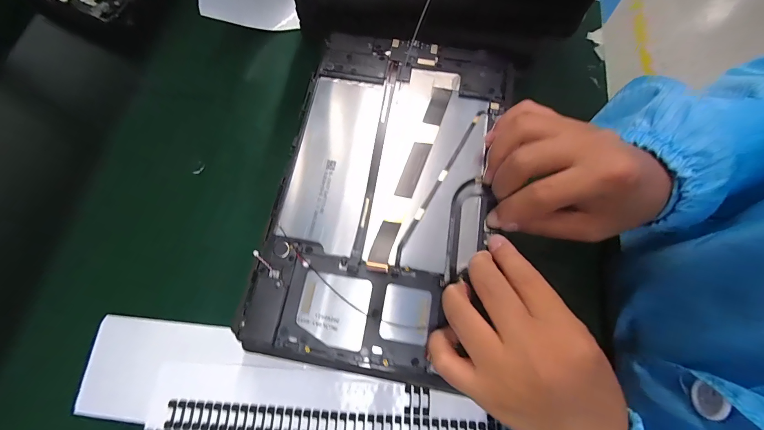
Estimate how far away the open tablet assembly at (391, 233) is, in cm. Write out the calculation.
Edge pixels: (418, 42), (339, 370)
True span ≈ 23.4 cm
Span in pixels = √((418 − 339)² + (370 − 42)²) = 337 px
Focal length ≈ 330 px
Distance from the camera = focal length × true span ÷ span in pixels = 330 × 23.4 ÷ 337 = 22.9 cm
